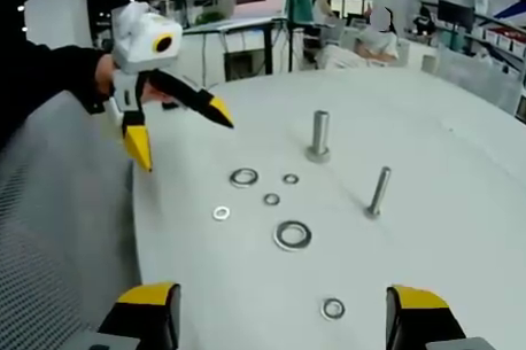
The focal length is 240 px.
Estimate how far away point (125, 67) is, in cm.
20.1
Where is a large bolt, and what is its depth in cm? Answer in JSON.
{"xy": [318, 138], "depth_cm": 30.2}
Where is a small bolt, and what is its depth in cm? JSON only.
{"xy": [378, 193], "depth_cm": 22.3}
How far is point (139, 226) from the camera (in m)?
0.236
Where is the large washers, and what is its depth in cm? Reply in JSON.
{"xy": [292, 234], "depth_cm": 22.8}
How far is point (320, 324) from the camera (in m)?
0.159
